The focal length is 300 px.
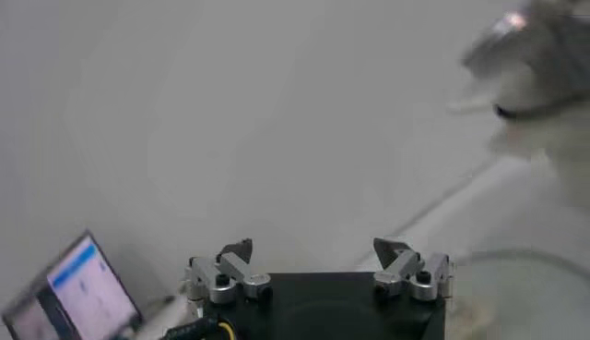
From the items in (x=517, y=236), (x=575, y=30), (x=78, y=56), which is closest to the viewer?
(x=575, y=30)

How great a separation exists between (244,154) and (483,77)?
19.25 inches

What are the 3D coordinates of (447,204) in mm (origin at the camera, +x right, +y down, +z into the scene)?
(292, 62, 589)

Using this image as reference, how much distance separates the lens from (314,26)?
61.3 cm

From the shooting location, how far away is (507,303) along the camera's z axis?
1.039 feet

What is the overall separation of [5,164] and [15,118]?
0.13 metres

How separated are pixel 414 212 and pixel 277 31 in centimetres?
47.4

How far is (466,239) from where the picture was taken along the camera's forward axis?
1.500ft

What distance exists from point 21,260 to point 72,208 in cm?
23.1

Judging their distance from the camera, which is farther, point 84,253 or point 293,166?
point 84,253

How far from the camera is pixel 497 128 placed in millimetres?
589

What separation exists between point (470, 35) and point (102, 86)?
810 millimetres

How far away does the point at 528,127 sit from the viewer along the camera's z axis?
281 millimetres

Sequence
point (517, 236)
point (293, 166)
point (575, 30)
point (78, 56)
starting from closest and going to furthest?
point (575, 30), point (517, 236), point (293, 166), point (78, 56)

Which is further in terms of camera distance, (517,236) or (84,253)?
(84,253)

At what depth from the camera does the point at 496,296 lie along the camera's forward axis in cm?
33.3

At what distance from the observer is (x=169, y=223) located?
72.9 centimetres

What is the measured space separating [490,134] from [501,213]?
0.708ft

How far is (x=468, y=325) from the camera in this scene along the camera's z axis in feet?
0.94

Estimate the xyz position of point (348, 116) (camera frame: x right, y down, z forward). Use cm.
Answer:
(10.6, -11.6, 62.9)

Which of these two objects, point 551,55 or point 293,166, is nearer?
point 551,55

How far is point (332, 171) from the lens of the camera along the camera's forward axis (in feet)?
2.13

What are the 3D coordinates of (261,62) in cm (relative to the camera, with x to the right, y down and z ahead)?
(-7.8, -23.4, 64.4)
